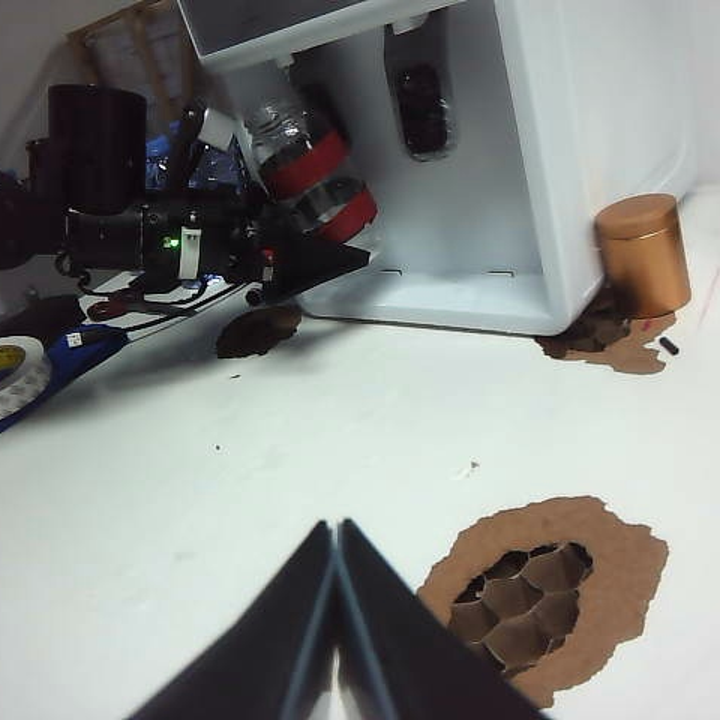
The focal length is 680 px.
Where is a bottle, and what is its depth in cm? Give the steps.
Location: (302, 156)
Edges: (261, 106), (356, 232)
Size in pixels = √((356 − 261)² + (232 − 106)²) = 158 px
True size ≈ 10.8 cm
Distance from the camera = focal length × true size / size in pixels = 680 × 10.8 / 158 = 46.5 cm
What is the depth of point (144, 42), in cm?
210.2
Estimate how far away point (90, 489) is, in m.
0.459
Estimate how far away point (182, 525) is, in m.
0.392
